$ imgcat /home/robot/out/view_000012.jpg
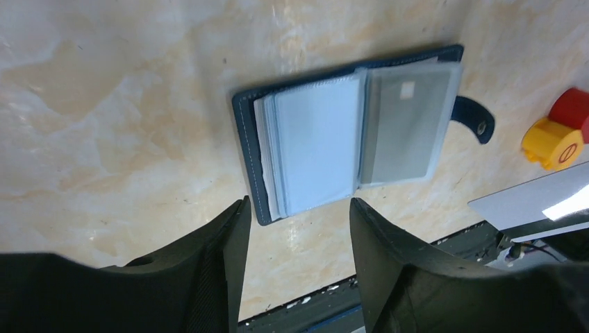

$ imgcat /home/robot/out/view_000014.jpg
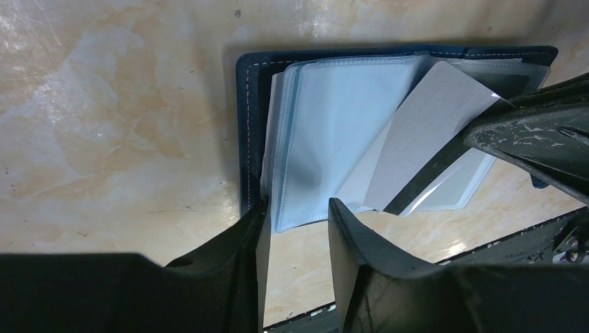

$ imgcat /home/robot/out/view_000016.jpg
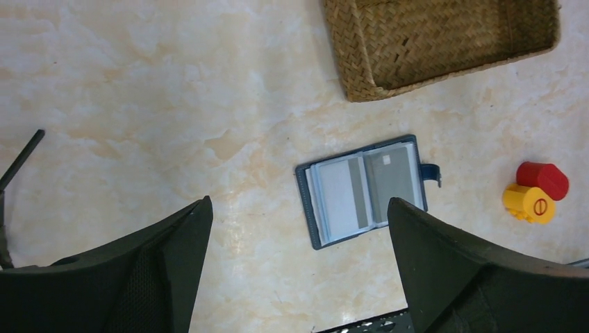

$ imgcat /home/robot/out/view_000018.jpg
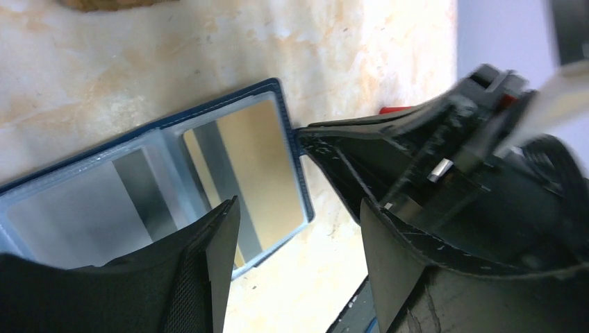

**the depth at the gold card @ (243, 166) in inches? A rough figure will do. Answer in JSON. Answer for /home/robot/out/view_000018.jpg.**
{"answer_in": 7}

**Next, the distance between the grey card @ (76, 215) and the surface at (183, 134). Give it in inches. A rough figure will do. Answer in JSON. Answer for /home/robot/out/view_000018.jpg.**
{"answer_in": 2}

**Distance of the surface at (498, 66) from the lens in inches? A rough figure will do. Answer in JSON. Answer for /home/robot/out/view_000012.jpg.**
{"answer_in": 9}

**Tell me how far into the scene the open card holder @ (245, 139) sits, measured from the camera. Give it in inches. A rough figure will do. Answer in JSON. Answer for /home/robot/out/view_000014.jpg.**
{"answer_in": 5}

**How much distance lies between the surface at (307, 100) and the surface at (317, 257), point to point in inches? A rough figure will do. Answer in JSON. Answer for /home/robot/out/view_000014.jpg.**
{"answer_in": 5}

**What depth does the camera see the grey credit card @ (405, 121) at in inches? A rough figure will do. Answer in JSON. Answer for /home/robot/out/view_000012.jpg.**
{"answer_in": 8}

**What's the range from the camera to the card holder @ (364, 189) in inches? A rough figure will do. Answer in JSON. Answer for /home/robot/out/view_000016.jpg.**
{"answer_in": 14}

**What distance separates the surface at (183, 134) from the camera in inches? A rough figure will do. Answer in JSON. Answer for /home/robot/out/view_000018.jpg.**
{"answer_in": 6}

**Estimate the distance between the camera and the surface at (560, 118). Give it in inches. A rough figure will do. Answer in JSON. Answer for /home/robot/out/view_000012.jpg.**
{"answer_in": 12}

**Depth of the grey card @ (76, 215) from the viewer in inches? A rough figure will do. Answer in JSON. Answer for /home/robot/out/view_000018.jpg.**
{"answer_in": 5}

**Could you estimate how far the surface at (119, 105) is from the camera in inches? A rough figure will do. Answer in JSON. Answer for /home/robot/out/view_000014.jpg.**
{"answer_in": 4}

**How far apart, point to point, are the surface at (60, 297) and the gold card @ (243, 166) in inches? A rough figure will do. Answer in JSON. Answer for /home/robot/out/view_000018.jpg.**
{"answer_in": 5}

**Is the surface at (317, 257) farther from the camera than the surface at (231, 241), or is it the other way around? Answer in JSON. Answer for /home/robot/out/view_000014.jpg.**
{"answer": "surface at (317, 257)"}

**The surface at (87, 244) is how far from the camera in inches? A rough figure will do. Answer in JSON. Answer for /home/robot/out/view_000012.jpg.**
{"answer_in": 7}

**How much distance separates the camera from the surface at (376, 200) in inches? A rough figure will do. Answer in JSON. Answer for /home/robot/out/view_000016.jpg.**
{"answer_in": 14}

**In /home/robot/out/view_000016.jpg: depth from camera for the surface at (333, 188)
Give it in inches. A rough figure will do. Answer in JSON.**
{"answer_in": 14}

